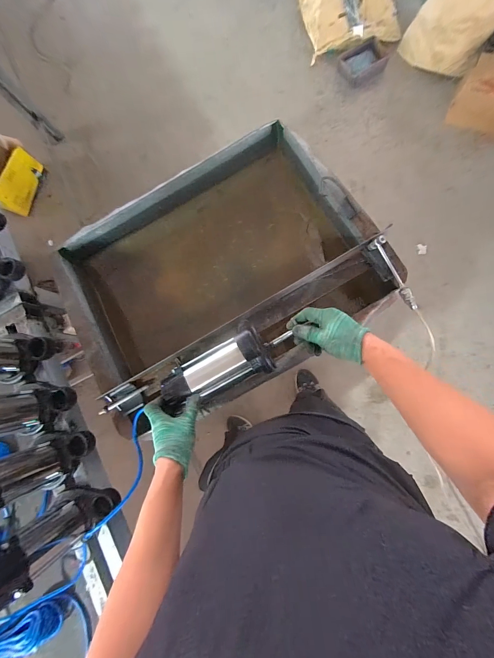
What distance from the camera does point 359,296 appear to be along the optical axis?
772mm

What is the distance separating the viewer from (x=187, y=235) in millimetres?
835

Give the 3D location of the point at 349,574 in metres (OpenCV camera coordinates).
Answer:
(0.073, 0.175, 0.190)

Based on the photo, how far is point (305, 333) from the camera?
48.8 cm

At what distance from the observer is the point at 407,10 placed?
5.429ft

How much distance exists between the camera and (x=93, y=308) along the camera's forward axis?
74.0 centimetres

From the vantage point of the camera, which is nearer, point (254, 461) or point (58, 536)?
point (254, 461)

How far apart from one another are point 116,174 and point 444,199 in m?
1.926

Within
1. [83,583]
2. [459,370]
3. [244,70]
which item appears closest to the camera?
[83,583]

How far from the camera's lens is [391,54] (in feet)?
5.341

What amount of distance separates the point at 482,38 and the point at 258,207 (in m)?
1.717

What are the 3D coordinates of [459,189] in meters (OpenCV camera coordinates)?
(1.130, -0.745, 1.427)

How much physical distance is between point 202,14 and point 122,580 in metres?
2.754

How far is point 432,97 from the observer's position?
154.8cm

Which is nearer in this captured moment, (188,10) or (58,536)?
(58,536)

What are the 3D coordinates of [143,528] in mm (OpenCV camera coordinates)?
(-145, 280, 376)

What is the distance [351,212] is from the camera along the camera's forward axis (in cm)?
64.4

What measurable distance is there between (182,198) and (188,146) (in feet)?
4.287

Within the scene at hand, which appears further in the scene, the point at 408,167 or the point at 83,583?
the point at 408,167

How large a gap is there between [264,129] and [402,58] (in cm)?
163.3

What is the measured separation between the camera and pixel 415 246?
4.688ft

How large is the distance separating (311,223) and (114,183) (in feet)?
4.882

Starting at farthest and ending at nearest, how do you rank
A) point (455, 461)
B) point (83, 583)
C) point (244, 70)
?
point (244, 70), point (83, 583), point (455, 461)
